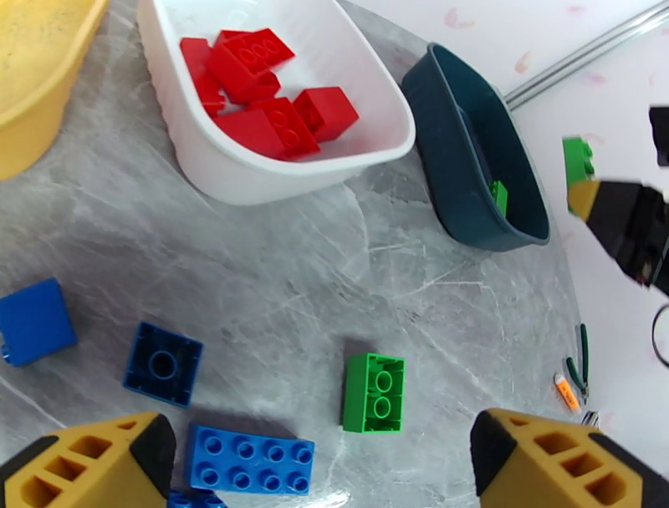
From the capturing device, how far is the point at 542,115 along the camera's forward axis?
2.011 feet

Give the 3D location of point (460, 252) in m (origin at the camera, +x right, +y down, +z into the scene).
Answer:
(0.132, -0.009, 0.324)

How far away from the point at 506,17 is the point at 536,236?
41.2 centimetres

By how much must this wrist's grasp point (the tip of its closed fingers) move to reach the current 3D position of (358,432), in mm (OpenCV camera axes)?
(18, 51, 97)

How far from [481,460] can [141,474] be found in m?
0.094

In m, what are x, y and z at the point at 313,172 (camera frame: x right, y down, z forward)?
(-0.005, -0.041, 0.159)

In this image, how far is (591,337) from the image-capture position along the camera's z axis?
555 mm

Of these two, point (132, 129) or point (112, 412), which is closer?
point (112, 412)

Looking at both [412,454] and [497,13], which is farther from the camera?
[497,13]

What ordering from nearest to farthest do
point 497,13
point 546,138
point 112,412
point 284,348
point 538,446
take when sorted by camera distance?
point 538,446
point 112,412
point 284,348
point 497,13
point 546,138

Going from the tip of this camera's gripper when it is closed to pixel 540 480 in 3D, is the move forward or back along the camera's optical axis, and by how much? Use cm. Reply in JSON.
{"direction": "back", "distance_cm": 3.8}

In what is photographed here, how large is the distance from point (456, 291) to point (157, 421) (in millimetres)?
276

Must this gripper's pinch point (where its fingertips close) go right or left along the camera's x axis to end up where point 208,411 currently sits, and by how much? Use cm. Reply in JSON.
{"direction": "left", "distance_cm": 6.2}

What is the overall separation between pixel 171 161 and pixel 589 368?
2.655 ft

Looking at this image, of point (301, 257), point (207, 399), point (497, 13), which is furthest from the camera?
point (497, 13)

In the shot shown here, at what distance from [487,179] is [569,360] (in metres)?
0.319

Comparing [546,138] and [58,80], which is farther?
[546,138]

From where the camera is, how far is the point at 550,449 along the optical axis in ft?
0.221

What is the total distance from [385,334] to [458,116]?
0.200 metres

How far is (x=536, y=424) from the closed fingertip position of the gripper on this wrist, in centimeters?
5.7

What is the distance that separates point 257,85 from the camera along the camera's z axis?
0.209 m

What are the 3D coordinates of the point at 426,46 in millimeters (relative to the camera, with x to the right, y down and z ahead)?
(167, -354, 474)

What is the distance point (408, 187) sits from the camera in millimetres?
307

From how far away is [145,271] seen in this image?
165 millimetres

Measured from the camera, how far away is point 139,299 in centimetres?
15.9

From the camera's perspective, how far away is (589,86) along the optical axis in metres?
0.499

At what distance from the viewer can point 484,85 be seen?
1.272 feet
